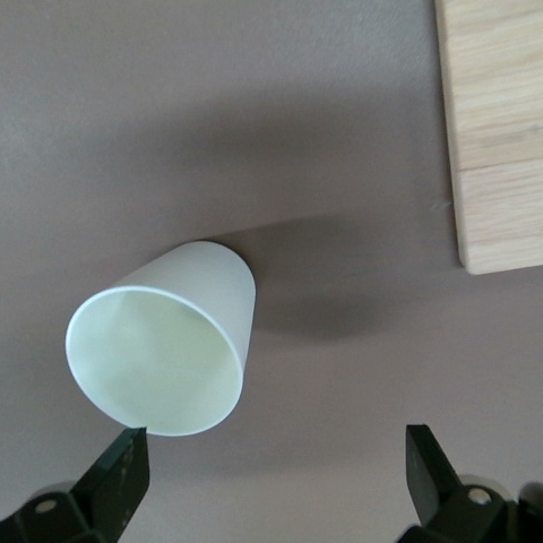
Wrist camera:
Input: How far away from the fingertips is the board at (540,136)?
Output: roughly 173 millimeters
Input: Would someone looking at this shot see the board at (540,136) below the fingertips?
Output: no
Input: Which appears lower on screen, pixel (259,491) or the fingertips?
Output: pixel (259,491)
